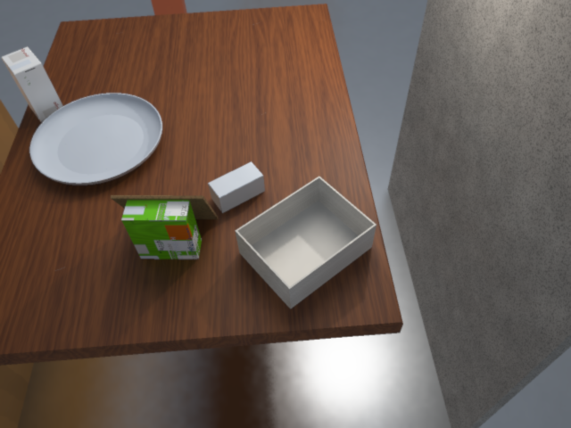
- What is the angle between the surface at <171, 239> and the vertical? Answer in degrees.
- ~0°.
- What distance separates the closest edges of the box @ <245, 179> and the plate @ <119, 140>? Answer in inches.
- ~4.9in.
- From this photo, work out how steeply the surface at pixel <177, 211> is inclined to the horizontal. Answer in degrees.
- ~0°.
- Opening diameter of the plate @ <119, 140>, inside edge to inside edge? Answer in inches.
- ~8.0in.
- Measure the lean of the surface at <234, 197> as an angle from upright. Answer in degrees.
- ~0°.
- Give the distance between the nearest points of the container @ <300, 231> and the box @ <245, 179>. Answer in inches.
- ~2.5in.
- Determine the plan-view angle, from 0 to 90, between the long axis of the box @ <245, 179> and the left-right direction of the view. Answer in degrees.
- ~34°.
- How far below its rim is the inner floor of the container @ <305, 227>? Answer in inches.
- ~1.9in.
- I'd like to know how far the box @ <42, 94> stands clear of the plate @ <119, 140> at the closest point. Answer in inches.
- ~0.2in.
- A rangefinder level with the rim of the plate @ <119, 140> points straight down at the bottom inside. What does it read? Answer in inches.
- ~0.7in.
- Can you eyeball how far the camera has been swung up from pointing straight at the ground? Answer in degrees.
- ~38°.
